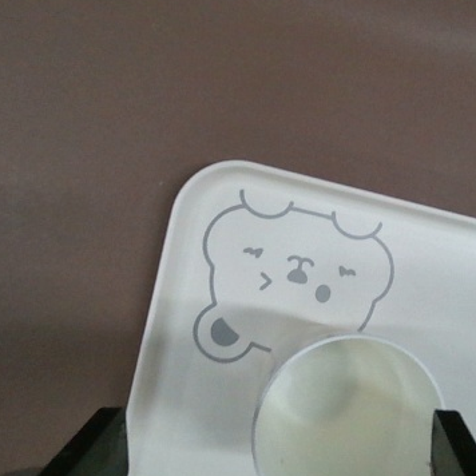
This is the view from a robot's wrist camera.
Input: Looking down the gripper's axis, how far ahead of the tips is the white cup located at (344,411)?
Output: The gripper's remaining advance to be level with the white cup located at (344,411) is 11.1 cm.
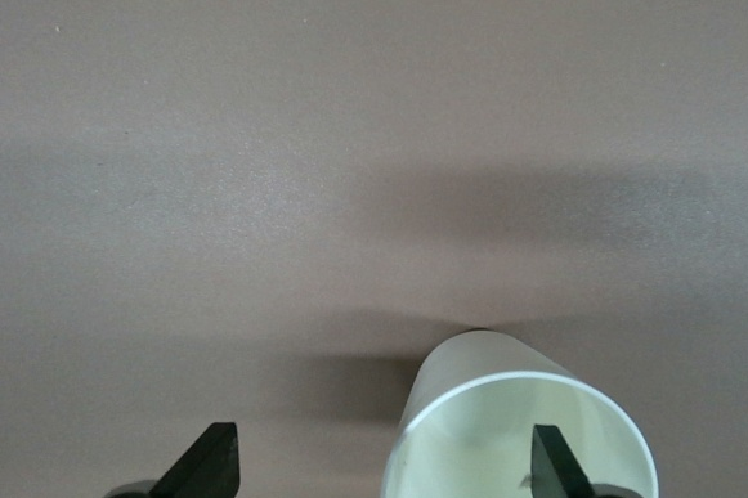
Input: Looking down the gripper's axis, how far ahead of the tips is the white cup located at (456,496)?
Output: The gripper's remaining advance to be level with the white cup located at (456,496) is 1.8 cm.
